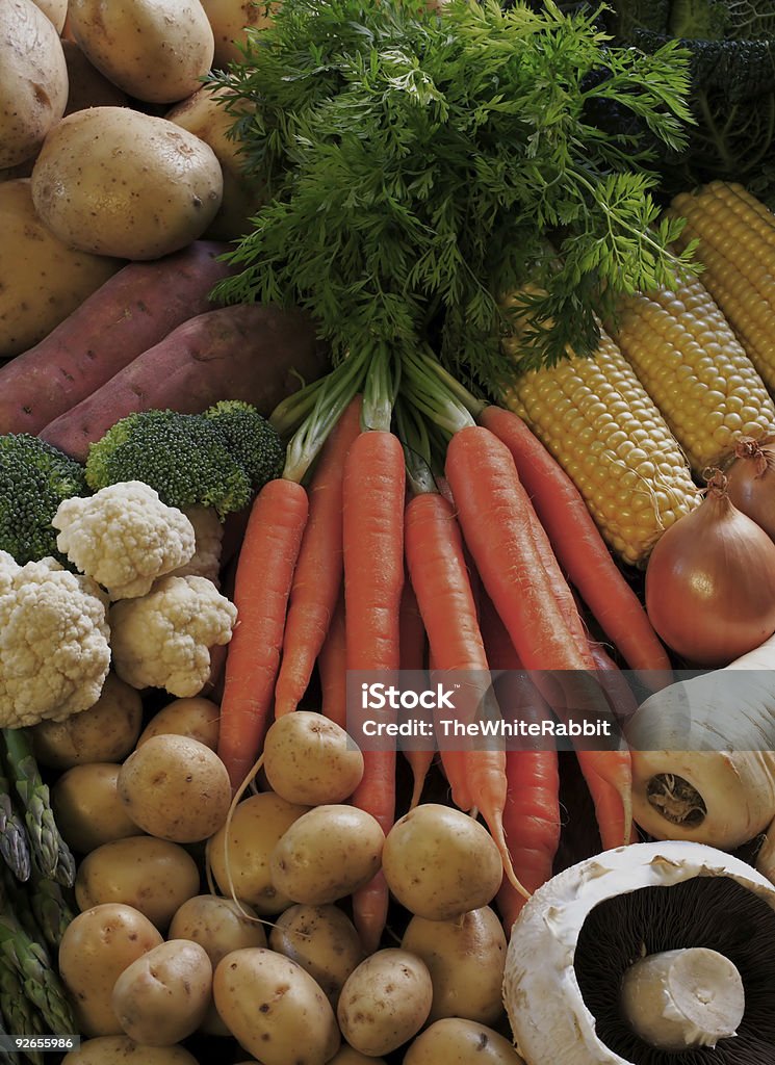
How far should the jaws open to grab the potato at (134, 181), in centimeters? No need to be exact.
I'd say 7 centimeters.

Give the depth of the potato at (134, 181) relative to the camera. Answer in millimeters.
Maybe 637 millimeters.

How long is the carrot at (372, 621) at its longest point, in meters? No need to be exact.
0.22 meters end to end.

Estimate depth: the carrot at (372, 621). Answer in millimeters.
572 millimeters from the camera.

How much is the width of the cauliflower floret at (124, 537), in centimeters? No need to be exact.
6 centimeters or so.

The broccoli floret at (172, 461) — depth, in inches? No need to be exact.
Estimated at 23 inches.

